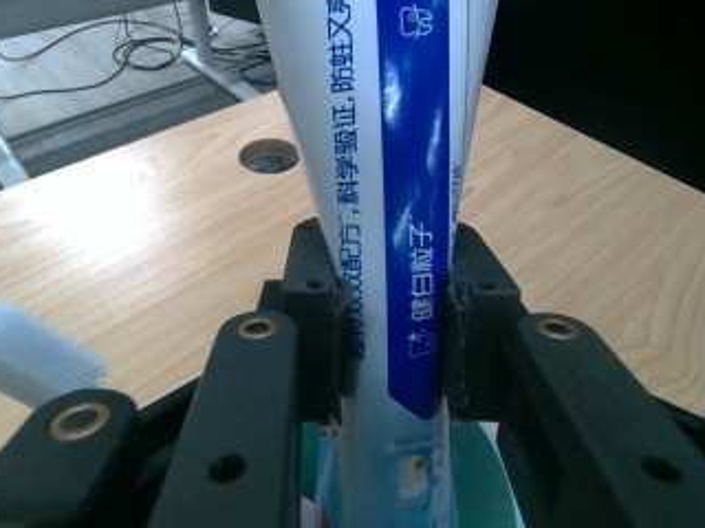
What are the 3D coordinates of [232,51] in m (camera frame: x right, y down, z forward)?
(-0.430, -0.760, 1.692)

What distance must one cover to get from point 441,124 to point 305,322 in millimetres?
40

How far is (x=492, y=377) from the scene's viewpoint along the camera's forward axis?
0.083 metres

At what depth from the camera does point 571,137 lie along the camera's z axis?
44.3 centimetres

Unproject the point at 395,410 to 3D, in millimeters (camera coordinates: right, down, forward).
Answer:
(8, 27, 87)

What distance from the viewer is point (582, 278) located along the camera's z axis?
1.053 ft

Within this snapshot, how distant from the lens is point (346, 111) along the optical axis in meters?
0.077

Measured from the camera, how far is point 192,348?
0.262 meters

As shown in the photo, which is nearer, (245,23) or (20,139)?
(20,139)

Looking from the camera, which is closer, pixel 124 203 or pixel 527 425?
pixel 527 425

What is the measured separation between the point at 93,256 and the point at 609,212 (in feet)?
1.224

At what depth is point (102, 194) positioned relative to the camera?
339mm

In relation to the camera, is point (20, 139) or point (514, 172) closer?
point (514, 172)

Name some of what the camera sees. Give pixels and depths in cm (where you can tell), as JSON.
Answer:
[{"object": "cup", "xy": [483, 467]}, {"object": "tube", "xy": [402, 221], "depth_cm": 8.2}]

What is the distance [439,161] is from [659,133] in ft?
1.885

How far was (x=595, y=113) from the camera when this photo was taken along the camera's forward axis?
567 mm

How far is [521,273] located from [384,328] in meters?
0.257

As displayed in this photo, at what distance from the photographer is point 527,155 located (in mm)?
417
